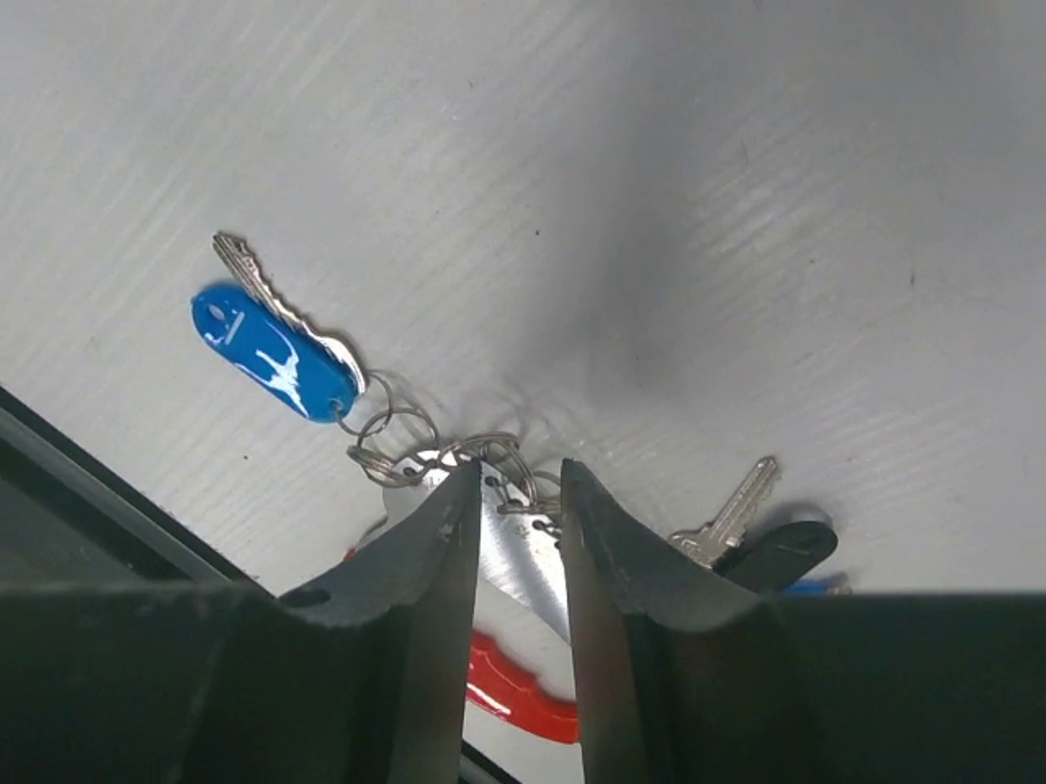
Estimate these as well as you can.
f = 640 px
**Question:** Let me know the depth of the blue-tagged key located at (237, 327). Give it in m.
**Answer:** ~0.166 m

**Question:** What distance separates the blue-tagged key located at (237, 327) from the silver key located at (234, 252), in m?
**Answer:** ~0.020 m

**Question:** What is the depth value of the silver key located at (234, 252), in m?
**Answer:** ~0.158 m

